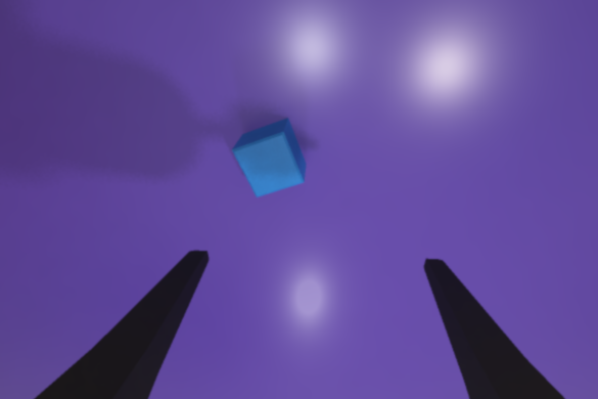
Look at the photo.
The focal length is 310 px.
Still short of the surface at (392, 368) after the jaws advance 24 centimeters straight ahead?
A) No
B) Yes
A) No
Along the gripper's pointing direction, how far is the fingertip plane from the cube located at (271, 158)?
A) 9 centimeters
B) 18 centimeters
A) 9 centimeters
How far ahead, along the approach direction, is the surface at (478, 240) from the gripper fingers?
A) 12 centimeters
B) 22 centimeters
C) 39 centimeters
A) 12 centimeters
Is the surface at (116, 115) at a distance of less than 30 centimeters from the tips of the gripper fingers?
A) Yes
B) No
A) Yes
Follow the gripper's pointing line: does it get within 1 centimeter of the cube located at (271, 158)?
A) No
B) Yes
A) No
